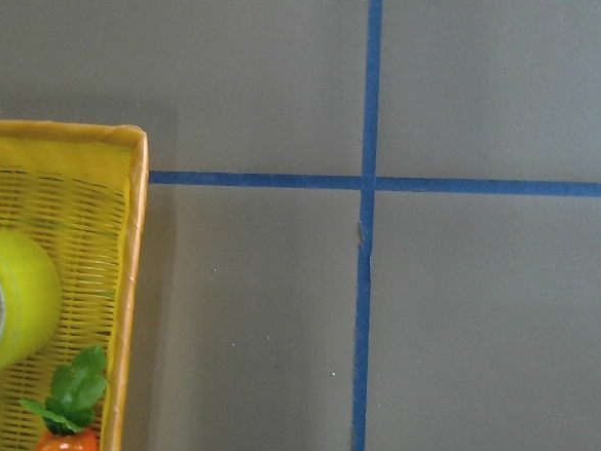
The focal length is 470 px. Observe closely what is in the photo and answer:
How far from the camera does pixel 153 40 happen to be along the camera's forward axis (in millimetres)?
371

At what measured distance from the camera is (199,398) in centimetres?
36.1

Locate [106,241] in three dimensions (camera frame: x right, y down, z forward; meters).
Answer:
(-0.150, 0.013, 0.364)

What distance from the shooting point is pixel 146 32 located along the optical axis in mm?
371

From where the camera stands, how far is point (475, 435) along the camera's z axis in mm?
342

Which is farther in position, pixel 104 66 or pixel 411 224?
pixel 104 66

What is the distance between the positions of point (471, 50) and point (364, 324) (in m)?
0.215

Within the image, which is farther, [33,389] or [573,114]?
[33,389]

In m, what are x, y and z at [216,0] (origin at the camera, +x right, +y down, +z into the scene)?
(-0.065, -0.175, 0.366)

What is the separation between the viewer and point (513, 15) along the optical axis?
344 mm

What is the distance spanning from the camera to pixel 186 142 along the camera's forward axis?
0.366m

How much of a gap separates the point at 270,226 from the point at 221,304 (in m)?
0.070

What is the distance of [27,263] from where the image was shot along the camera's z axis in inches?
13.36

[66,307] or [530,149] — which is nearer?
[530,149]

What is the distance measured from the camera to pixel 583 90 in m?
0.339

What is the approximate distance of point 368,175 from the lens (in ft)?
1.158

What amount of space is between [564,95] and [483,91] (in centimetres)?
5.6

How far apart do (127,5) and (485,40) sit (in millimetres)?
276

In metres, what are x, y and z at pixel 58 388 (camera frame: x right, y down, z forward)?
(-0.176, 0.119, 0.344)

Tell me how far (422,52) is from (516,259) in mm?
165

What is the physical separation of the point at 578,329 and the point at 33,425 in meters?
0.411
